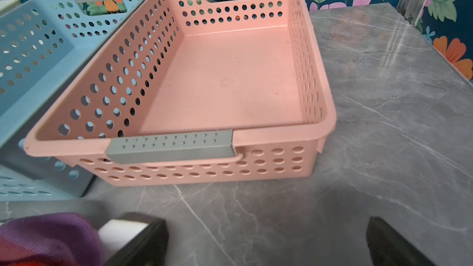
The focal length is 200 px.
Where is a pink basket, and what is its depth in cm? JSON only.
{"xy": [206, 78], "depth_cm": 29.3}
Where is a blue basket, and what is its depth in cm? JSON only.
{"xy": [25, 53], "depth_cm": 30.9}
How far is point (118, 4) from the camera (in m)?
0.36
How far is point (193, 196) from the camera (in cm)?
19.2
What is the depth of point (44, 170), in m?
0.16
